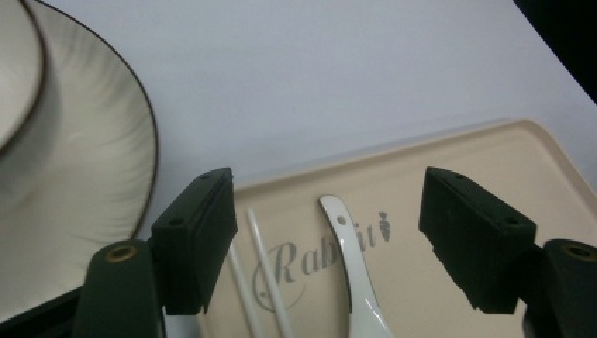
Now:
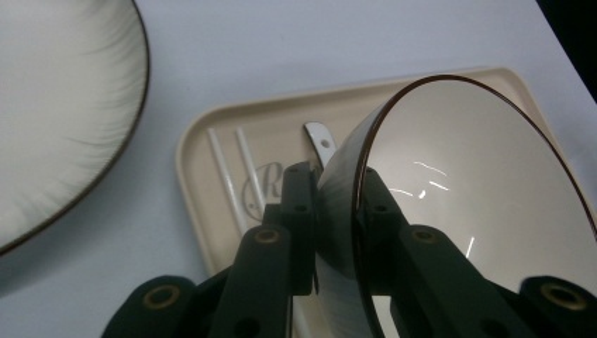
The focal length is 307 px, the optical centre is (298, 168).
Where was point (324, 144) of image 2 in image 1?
[340, 221]
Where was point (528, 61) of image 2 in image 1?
[550, 108]
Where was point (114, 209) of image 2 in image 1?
hidden
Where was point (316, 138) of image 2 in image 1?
[331, 214]
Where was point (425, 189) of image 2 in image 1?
hidden
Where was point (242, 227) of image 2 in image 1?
[254, 322]
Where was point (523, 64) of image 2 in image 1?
[544, 111]
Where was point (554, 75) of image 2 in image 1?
[580, 120]
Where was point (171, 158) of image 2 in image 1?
hidden
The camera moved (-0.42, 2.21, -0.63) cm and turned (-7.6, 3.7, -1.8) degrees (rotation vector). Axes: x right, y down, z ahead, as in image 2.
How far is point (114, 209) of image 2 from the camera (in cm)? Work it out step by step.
Same point in image 1: hidden, so can't triangulate
Depth ≈ 14.1 cm
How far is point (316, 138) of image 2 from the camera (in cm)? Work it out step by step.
Same point in image 1: (331, 214)
Lens distortion: small
Without the rotation = (331, 214) rotated by (7.6, -3.7, 1.8) degrees = (310, 173)
Shift in y = 173 - 138 = 35 px
Pixels from centre = 173 - 168 = 5 px
Depth = (focal length · move down - pixels from centre · move ahead) / shift = (307 · 2.21 - 5 · (-0.63)) / 35 = (678.47 - (-3.15)) / 35 = 681.62 / 35 = 19.5 cm
